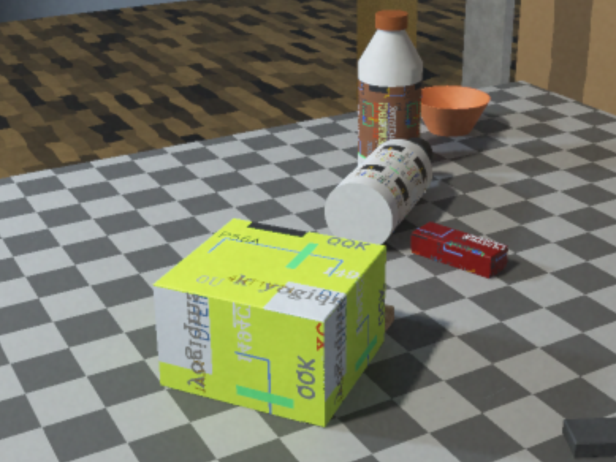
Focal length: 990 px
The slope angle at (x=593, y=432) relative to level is 0°.
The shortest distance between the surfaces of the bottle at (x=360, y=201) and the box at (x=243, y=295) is 12.6 centimeters.
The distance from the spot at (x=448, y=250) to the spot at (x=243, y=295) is 23.9 centimeters.
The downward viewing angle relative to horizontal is 25°.
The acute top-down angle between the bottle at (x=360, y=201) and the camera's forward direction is 24°.
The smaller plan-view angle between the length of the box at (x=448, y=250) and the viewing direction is 50°.
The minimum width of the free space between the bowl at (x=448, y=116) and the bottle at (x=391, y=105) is 5.9 centimeters.
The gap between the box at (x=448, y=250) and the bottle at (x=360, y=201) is 1.4 centimeters.
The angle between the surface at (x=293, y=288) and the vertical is 90°.
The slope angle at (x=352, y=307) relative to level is 90°.
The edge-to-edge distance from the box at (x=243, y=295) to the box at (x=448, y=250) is 12.4 centimeters.
